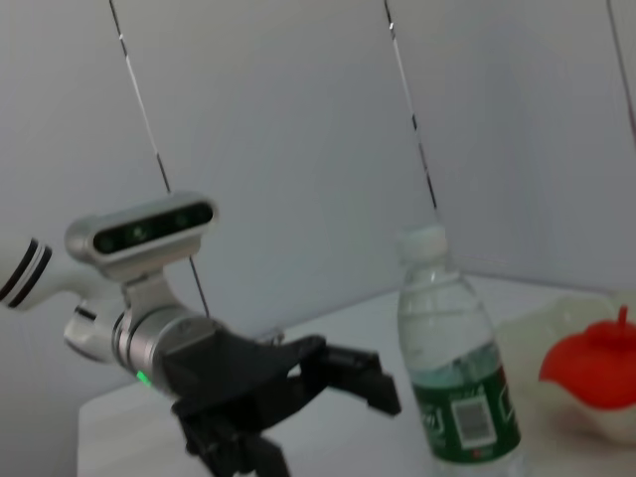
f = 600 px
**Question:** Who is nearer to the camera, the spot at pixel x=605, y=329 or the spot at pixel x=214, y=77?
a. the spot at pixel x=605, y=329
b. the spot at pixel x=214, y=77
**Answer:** a. the spot at pixel x=605, y=329

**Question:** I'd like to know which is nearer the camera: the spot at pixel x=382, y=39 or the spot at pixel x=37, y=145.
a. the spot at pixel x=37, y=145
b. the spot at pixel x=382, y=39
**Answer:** a. the spot at pixel x=37, y=145

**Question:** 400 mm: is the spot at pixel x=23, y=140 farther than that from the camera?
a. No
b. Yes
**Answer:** b. Yes

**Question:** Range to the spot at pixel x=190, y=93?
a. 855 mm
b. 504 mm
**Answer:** a. 855 mm

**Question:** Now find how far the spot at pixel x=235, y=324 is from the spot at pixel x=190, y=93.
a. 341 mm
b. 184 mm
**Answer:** a. 341 mm

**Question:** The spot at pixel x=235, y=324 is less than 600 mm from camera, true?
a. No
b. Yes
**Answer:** a. No

